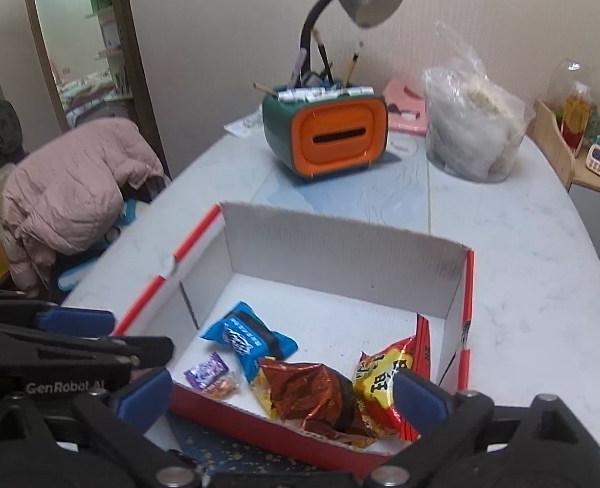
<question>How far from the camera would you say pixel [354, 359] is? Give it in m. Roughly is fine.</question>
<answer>0.36 meters</answer>
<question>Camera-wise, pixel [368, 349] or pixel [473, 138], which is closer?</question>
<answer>pixel [368, 349]</answer>
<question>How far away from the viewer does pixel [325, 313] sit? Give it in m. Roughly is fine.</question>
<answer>0.41 meters</answer>
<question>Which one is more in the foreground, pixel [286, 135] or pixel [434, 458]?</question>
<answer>pixel [434, 458]</answer>
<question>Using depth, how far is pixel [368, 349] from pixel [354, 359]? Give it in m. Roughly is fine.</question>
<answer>0.02 meters</answer>
